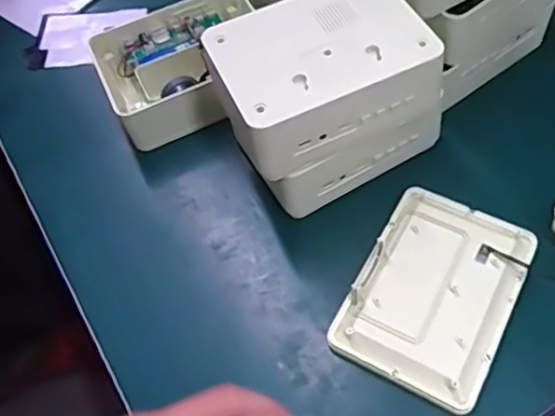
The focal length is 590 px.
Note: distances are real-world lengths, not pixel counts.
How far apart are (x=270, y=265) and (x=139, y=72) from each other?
8.07 inches

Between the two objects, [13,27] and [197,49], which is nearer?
[197,49]

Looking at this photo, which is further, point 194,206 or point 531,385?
point 194,206

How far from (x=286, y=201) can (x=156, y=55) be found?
0.186 metres

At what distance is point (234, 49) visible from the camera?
0.393 m

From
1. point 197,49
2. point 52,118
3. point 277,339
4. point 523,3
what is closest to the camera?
point 277,339

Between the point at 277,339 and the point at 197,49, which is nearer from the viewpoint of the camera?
the point at 277,339

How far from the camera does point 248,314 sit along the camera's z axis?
1.342 feet

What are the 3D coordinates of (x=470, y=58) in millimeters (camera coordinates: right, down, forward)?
(151, -117, 449)

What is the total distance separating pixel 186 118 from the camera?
48.7cm

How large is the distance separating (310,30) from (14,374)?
782 mm

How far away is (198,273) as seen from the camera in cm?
43.8

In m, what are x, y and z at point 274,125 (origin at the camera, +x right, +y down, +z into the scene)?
(-0.002, -0.049, 0.354)

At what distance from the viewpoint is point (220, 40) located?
39.9 centimetres

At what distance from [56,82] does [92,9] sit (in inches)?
3.69

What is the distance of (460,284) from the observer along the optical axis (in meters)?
0.386

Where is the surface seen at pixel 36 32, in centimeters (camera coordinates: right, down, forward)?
(-23.8, -17.5, 60.1)

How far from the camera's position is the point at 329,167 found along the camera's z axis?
413 millimetres

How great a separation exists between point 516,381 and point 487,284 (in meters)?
0.062

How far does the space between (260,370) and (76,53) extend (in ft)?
1.147

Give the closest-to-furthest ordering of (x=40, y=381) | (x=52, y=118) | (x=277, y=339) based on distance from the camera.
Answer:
1. (x=277, y=339)
2. (x=52, y=118)
3. (x=40, y=381)

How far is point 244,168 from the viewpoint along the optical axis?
1.553 feet

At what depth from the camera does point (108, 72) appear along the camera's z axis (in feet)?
1.676
